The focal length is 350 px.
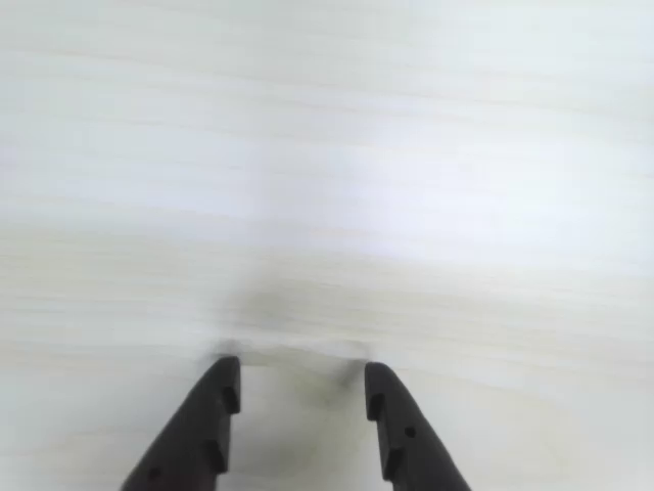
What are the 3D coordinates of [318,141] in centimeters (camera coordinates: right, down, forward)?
(0.7, -4.3, 11.9)

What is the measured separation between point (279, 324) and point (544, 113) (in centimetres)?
11.5

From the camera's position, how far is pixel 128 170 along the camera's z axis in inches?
4.69

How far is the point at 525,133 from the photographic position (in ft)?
0.396

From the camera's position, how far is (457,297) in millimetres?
122

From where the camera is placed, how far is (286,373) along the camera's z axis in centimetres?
12.1

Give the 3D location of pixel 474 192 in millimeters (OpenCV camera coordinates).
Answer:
(60, -26, 121)

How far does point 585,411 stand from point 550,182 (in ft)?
0.265

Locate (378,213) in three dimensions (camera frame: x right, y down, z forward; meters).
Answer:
(0.027, -0.019, 0.121)

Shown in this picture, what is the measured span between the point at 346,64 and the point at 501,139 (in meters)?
0.058

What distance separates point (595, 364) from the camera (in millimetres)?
123

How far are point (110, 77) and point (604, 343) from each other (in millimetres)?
191

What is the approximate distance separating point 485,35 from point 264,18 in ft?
0.242

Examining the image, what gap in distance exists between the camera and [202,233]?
12.0 centimetres

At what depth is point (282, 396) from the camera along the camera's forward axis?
0.121 meters

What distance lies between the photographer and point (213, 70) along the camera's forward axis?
0.118 metres

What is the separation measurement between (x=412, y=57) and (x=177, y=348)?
0.126 metres

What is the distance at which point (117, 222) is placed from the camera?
0.392 feet
